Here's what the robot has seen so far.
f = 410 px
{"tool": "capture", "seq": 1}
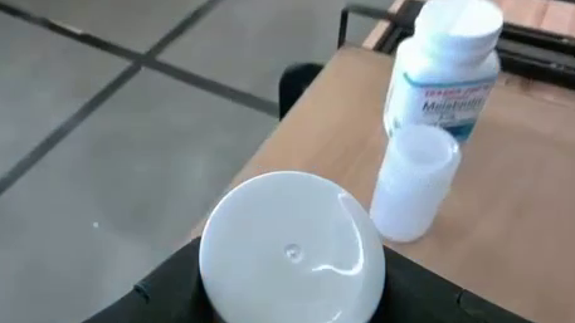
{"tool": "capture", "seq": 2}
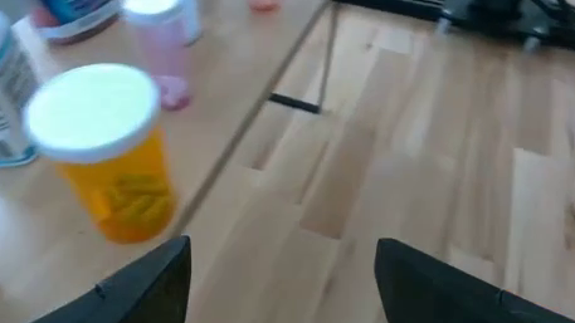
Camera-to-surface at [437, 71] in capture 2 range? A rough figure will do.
0.5m
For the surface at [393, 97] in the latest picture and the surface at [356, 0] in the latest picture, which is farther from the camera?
the surface at [356, 0] in the latest picture
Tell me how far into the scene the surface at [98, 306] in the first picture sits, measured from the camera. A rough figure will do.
1.2m
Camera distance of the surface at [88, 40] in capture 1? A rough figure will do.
2.1m
